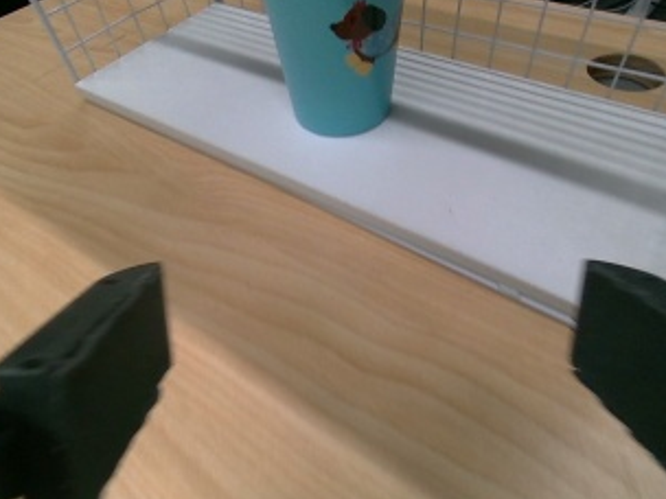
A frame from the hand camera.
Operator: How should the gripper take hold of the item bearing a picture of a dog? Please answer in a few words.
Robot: Grip its sides gently, keeping it upright
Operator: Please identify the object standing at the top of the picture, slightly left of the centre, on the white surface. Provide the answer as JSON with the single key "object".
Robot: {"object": "cup"}
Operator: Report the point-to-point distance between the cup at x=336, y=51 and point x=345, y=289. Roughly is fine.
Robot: 13 centimeters
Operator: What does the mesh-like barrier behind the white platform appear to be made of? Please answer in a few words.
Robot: Thin metal wire
